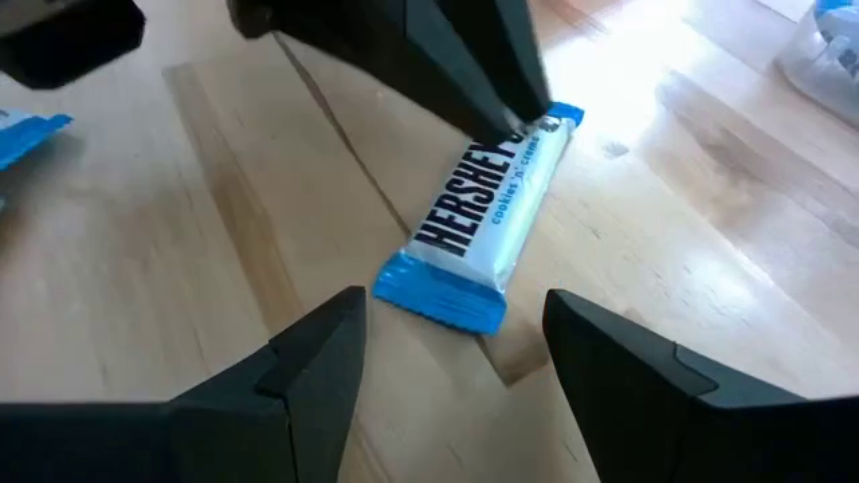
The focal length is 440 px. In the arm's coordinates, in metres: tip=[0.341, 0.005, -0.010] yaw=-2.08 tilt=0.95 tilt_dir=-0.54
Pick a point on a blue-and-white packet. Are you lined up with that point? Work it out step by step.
Blue-and-white packet: at (443, 279)
Going straight down, the gripper lands at: (468, 315)
Gap right in the image ≈ -0.007 m
Gap up in the image ≈ 0.010 m
Image right, in the arm's axes = (cos(yaw), sin(yaw)) = (cos(-2.08), sin(-2.08)) = (-0.487, -0.873)
Image up, in the arm's axes = (-sin(yaw), cos(yaw)) = (0.873, -0.487)
Move = gap right × image right + gap up × image up = -0.007 × (-0.487, -0.873) + 0.010 × (0.873, -0.487) = (0.012, 0.001) m
Target = tip + move = (0.341, 0.005) + (0.012, 0.001) = (0.353, 0.006) m
Distance to move = √(0.012² + 0.001²) = 0.012 m
Lined up (within 0.02 m)? 0.012 < 0.02, so yes
